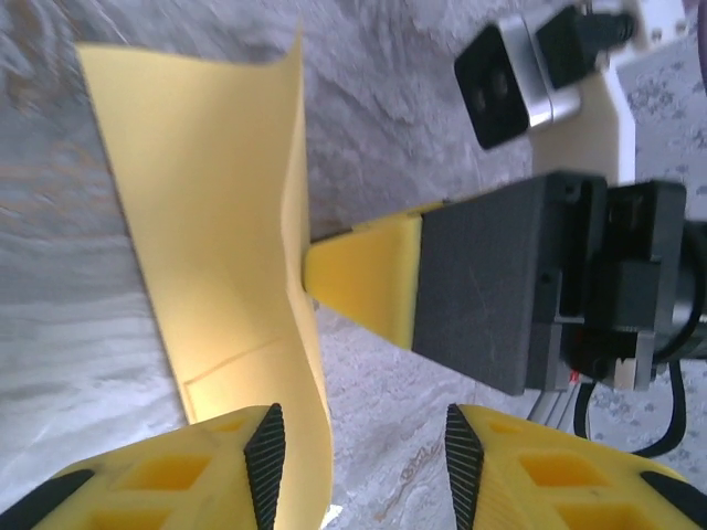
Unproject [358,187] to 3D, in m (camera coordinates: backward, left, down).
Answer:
(-0.206, 0.000, -0.037)

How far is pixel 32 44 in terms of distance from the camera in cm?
10.3

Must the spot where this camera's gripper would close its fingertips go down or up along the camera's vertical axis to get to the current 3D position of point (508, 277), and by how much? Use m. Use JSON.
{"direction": "up", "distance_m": 0.032}

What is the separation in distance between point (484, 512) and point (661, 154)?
578 mm

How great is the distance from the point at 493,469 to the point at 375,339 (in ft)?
0.488

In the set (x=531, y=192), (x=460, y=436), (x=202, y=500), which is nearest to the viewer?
(x=202, y=500)

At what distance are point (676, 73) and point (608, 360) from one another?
520mm

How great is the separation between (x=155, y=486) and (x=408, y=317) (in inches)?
2.64

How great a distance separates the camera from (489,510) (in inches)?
2.63

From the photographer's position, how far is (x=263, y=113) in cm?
15.9

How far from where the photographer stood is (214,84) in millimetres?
144

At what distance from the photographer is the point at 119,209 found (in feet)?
0.389

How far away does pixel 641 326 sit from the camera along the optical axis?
114mm

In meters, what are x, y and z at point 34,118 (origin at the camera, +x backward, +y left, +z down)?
(-0.103, 0.078, -0.035)

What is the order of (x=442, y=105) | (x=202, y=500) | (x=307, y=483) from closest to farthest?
1. (x=202, y=500)
2. (x=307, y=483)
3. (x=442, y=105)

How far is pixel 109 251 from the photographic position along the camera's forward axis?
0.116 m

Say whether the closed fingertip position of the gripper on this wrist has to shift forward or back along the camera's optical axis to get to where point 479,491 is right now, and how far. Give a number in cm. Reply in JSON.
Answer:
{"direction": "back", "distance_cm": 2.1}

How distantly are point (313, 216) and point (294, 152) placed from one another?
0.090 feet

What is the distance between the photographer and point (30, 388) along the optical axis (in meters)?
0.101

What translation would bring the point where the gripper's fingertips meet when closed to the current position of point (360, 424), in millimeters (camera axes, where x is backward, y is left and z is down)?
(-109, 0, 39)

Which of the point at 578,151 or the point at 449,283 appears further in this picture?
the point at 578,151

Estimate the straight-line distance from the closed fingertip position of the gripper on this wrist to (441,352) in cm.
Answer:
3.3

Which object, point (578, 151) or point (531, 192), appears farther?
point (578, 151)

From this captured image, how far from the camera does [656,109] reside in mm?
502

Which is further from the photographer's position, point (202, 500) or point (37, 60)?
point (37, 60)

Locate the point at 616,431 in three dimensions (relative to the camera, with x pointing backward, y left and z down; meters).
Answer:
(-0.619, -0.373, 0.239)

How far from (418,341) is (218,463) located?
0.061 metres
